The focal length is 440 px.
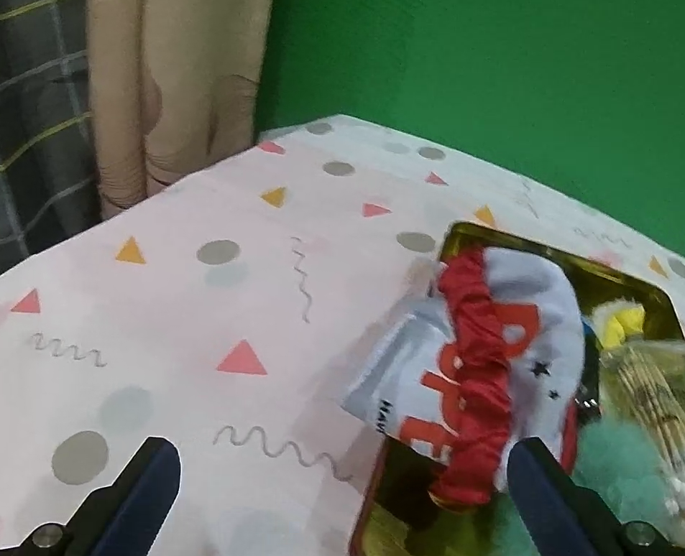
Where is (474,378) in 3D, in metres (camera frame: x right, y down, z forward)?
(0.049, 0.037, 0.156)

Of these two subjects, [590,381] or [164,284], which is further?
[164,284]

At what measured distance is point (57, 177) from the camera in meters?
0.609

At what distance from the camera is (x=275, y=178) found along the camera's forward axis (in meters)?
0.421

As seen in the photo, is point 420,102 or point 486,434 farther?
point 420,102

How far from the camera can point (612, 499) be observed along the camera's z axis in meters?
0.127

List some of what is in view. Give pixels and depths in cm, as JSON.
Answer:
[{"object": "green fluffy ball", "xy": [620, 465], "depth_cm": 13.5}, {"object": "red scrunchie", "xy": [473, 393], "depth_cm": 14.8}, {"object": "table", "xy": [175, 335], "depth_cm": 25.3}]

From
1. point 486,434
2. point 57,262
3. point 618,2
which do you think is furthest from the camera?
point 618,2

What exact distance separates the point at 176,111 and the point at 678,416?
0.501 metres

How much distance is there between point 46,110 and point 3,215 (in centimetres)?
18.1

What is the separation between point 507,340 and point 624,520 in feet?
0.292

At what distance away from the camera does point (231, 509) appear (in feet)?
0.575

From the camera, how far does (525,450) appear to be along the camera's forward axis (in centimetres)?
9.7

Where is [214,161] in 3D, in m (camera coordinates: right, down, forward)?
(-0.178, -0.166, 0.589)

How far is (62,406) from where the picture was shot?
0.203 metres

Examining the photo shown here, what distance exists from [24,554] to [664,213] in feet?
1.844

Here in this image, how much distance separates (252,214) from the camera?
36.6 cm

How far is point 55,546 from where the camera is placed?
0.058 m
